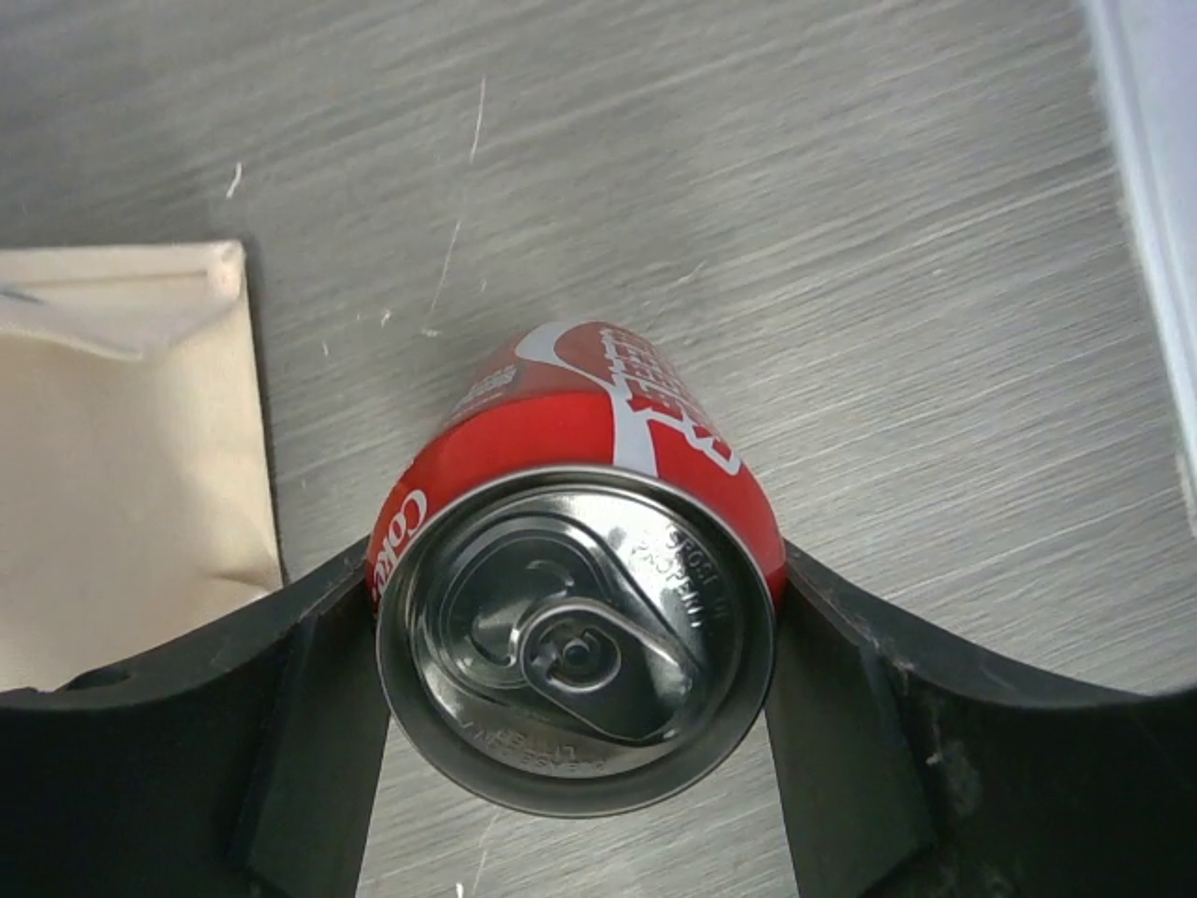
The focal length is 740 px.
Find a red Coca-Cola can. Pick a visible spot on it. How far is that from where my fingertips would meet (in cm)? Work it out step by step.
Where the fingertips would meet: pixel (577, 545), depth ≈ 14.9 cm
Red Coca-Cola can: pixel (575, 565), depth ≈ 10.5 cm
Forward = object depth - fingertip depth = 10.5 - 14.9 = -4.4 cm
Right of the fingertips ≈ 0.0 cm
Down from the fingertips ≈ -0.2 cm
Distance = sqrt(forward^2 + right^2 + down^2) = sqrt((-4.4)^2 + 0.0^2 + (-0.2)^2) = 4.4 cm
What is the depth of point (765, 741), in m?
0.31
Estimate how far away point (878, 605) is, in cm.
10.1
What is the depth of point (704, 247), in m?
0.28
